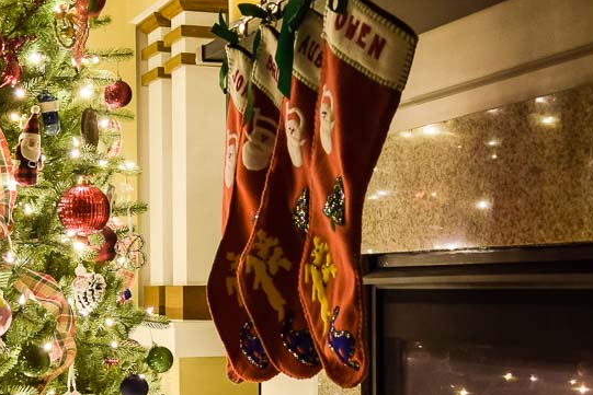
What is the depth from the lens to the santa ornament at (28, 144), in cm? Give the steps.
Edge pixels: (33, 111), (30, 186)
Real span across the view ~ 16.7 cm
Span in the image = sqrt((33 - 30)**2 + (186 - 111)**2) = 75 px
Focal length ~ 1100 px
Depth = focal length * real span / span in the image = 1100 * 16.7 / 75 = 244.9 cm
